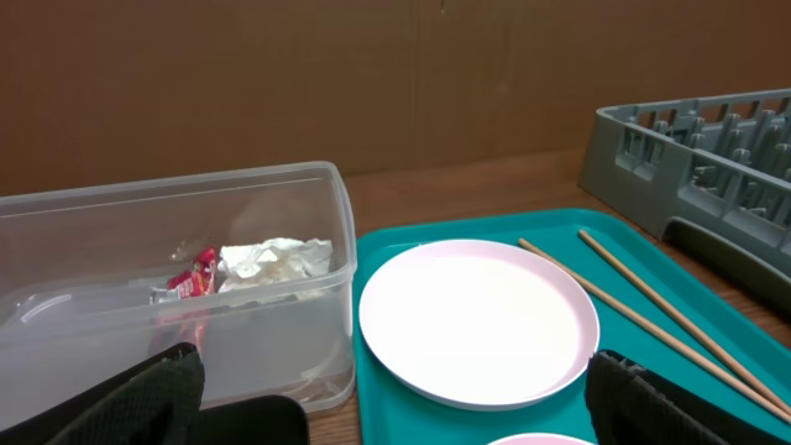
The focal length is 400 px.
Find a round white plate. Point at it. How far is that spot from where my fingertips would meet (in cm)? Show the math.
Where the fingertips would meet: at (393, 365), depth ~ 9.5 cm
Round white plate: at (478, 320), depth ~ 33.5 cm
Forward = object depth - fingertip depth = 33.5 - 9.5 = 24.0 cm
Right of the fingertips ~ 6.9 cm
Down from the fingertips ~ 4.7 cm
Straight-line distance = sqrt(forward**2 + right**2 + down**2) = sqrt(24.0**2 + 6.9**2 + 4.7**2) = 25.4 cm
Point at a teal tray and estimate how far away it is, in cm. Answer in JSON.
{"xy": [402, 419], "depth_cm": 26.5}
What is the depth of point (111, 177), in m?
0.550
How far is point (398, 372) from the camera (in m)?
0.276
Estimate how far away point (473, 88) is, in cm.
59.7
